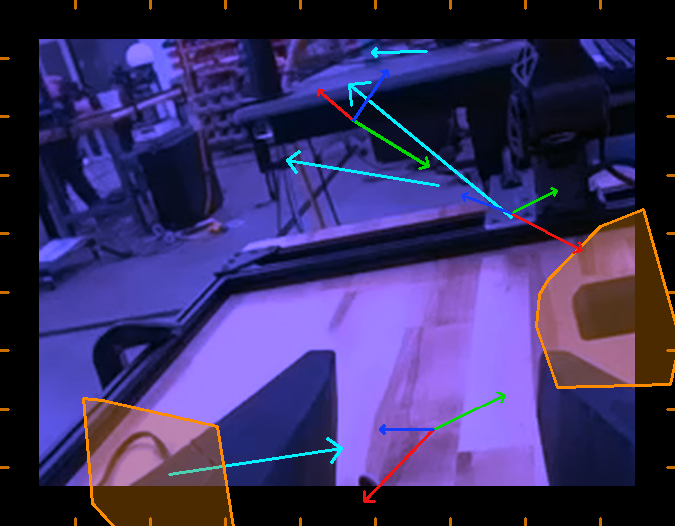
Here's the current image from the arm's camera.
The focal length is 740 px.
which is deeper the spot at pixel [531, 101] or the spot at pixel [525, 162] The spot at pixel [525, 162] sits farther back.
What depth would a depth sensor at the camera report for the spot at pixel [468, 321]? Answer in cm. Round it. 56cm.
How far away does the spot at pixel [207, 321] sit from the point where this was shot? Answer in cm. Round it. Maybe 71cm.
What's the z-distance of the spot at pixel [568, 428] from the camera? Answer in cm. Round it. I'd say 9cm.
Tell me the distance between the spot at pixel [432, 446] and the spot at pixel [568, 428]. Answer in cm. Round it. That's roughly 35cm.
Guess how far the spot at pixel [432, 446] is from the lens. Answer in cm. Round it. It's 43cm away.
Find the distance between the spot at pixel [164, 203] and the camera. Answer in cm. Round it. 392cm, roughly.
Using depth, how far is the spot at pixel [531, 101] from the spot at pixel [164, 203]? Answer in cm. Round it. It comes to 346cm.
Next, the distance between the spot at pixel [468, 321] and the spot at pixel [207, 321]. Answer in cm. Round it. roughly 27cm
